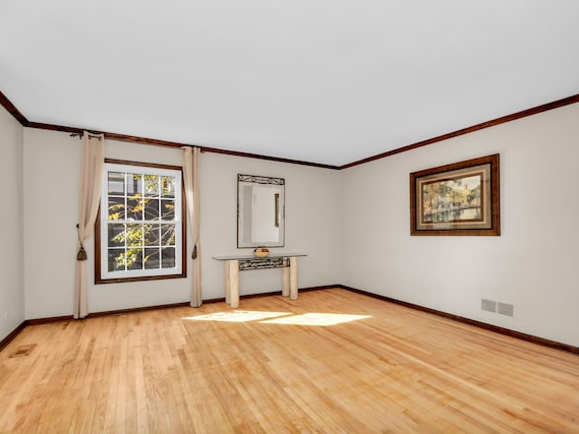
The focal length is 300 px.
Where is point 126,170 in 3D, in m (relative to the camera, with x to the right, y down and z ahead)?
(-2.53, -0.73, 4.85)

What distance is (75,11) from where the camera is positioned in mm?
2012

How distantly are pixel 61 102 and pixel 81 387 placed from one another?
301 centimetres

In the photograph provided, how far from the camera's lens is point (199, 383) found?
2603mm

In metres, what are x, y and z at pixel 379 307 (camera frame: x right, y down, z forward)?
(1.50, 1.51, 5.00)

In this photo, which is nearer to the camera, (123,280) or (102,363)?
(102,363)

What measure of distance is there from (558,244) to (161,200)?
5.46 metres

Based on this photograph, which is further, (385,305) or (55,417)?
(385,305)

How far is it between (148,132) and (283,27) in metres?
3.20

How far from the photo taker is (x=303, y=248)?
251 inches

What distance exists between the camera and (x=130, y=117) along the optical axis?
396 centimetres

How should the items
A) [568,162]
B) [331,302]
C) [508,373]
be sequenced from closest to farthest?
[508,373] → [568,162] → [331,302]

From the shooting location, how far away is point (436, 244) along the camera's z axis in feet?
15.0

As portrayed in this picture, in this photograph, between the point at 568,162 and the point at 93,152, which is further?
the point at 93,152

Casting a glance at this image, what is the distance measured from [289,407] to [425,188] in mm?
3805

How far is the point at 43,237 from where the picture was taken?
431cm

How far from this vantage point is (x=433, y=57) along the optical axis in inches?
96.6

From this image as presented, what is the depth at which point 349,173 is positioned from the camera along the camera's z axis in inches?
259

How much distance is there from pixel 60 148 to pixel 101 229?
1245 mm

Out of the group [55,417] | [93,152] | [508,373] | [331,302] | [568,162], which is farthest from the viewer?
[331,302]

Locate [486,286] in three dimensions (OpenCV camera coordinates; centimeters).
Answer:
(259, 91, 387)

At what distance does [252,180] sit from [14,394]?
4.19 m

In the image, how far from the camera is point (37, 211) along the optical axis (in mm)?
4285
